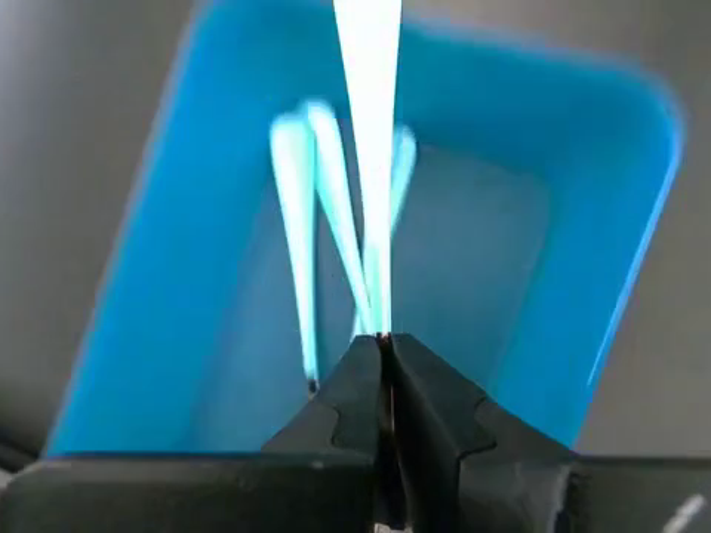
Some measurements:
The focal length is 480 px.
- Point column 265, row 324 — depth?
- 20.6 cm or so.
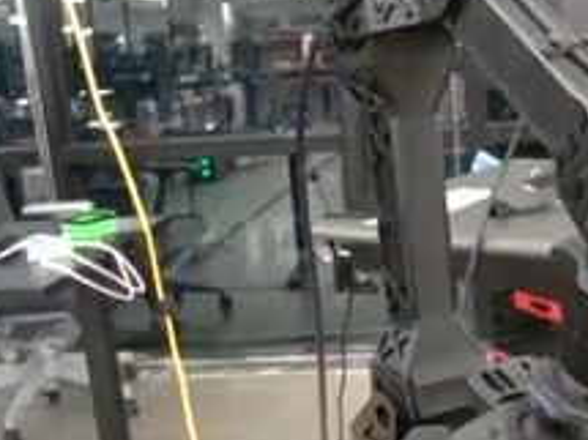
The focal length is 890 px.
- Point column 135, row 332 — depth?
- 369.3 cm or so.
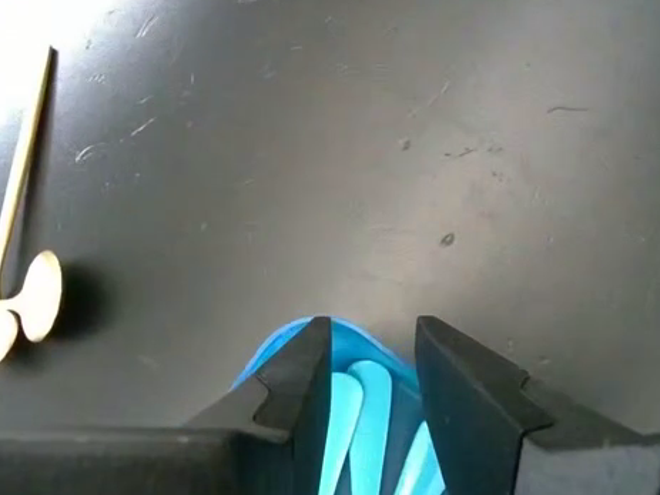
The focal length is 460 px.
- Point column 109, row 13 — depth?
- 25.2 cm or so.
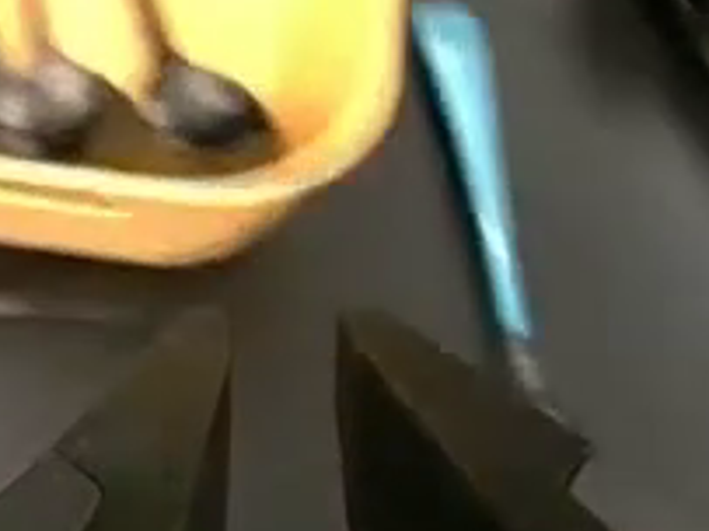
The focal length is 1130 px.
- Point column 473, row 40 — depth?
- 31.9 cm or so.
